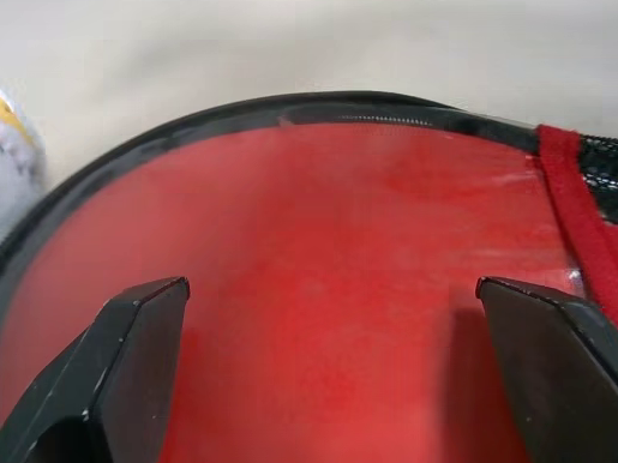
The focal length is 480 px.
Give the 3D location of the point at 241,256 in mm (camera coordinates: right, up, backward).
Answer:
(-18, -7, -130)

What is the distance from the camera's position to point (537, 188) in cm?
13.8

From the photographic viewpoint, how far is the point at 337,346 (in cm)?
10.9

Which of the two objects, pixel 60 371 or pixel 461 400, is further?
pixel 461 400

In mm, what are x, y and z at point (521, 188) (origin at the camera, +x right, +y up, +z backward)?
(61, 12, -139)

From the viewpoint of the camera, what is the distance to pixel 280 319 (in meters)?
0.12

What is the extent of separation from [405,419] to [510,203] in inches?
2.80

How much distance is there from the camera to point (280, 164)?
0.518ft

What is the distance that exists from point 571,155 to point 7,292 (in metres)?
0.17

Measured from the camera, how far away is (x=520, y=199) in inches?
5.35

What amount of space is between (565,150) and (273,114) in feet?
0.33

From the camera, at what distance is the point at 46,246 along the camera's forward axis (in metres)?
0.14

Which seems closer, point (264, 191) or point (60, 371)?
point (60, 371)

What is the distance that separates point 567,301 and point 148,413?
0.228 feet

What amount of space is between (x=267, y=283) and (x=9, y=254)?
0.262 ft

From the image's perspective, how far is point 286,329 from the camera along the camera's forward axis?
0.11 m

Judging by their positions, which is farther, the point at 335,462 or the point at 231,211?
the point at 231,211

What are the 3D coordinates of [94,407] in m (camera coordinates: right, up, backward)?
(-0.027, -0.022, -0.057)

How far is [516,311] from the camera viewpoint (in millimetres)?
89

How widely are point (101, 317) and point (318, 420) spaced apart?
50 millimetres

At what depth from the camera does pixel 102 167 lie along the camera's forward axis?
163 mm

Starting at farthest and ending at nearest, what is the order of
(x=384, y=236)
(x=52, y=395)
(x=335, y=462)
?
(x=384, y=236), (x=335, y=462), (x=52, y=395)

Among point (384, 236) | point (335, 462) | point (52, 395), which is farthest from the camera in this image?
point (384, 236)
